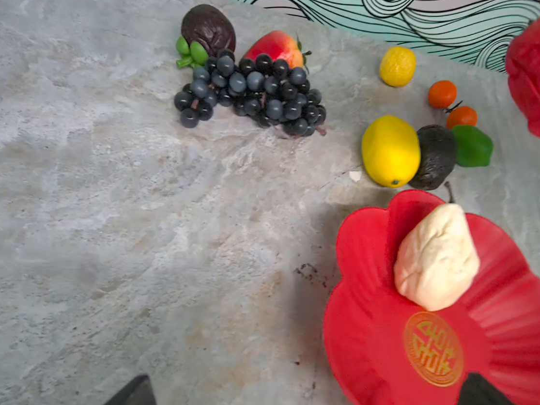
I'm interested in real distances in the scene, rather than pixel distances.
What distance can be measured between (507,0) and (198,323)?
0.745 m

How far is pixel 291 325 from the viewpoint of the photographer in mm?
265

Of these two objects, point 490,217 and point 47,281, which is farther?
point 490,217

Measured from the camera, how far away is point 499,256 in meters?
0.308

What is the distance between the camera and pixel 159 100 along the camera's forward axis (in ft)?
1.176

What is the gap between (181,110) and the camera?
0.351 meters

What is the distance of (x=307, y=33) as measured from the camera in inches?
20.38

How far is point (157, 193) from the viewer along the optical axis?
0.984ft

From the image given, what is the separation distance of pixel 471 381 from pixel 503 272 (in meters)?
0.288

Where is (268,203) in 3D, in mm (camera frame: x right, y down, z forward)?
(0, 1, 324)

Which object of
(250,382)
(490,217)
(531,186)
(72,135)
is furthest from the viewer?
(531,186)

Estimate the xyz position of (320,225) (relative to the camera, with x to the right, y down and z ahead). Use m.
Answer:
(0.052, 0.022, 0.325)

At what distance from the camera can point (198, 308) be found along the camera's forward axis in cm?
25.6

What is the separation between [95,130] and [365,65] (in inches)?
15.71

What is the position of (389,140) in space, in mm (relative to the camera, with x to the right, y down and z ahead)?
(131, -62, 341)

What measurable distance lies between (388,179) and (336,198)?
2.42 inches

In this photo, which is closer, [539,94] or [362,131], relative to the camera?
[539,94]

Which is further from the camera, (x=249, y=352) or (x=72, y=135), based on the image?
(x=72, y=135)

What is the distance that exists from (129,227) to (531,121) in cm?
29.5

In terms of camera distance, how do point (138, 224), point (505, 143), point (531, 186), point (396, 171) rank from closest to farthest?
point (138, 224) < point (396, 171) < point (531, 186) < point (505, 143)

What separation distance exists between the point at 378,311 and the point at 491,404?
22.4 centimetres

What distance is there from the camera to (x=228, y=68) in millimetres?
338

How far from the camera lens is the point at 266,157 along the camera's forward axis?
0.355m
